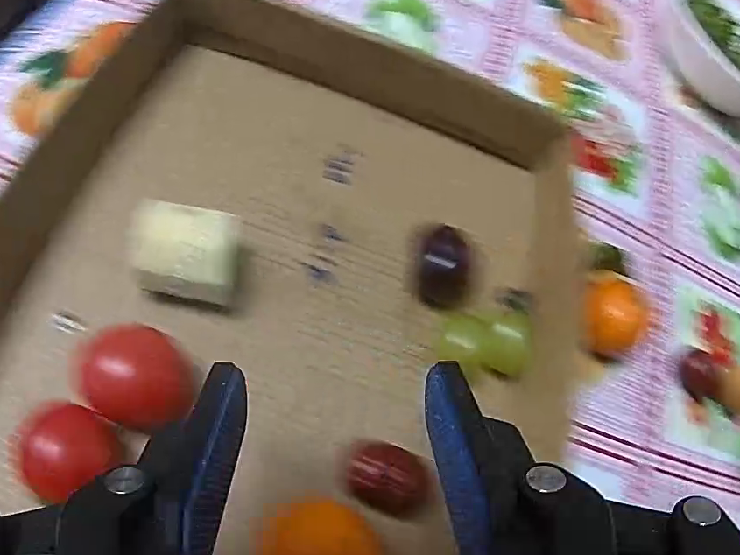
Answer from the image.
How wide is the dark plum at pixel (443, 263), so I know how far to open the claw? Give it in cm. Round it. Roughly 2 cm.
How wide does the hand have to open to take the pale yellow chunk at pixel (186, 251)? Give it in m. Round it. Maybe 0.03 m.
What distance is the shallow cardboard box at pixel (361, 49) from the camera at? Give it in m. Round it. The depth is 0.24 m.
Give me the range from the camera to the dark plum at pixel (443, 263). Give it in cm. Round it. Estimated at 20 cm.
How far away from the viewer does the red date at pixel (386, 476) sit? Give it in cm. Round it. About 16 cm from the camera.
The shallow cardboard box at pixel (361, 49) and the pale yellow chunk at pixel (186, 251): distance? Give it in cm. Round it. Approximately 13 cm.
